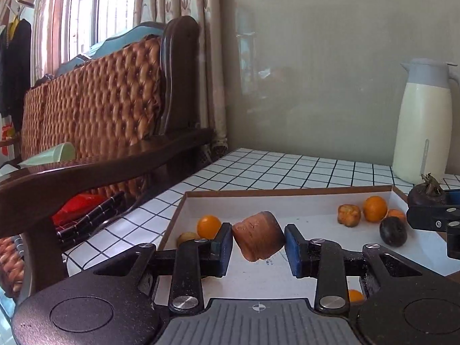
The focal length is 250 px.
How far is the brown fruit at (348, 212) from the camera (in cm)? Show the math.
Real size ≈ 3.3 cm
Edge pixels: (348, 227), (349, 204)
Size in the image = √((349 − 348)² + (227 − 204)²) = 23 px
Depth = focal length × real size / size in the image = 250 × 3.3 / 23 = 35.9 cm
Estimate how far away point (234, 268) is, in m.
0.27
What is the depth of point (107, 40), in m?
0.74
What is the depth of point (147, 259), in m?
0.08
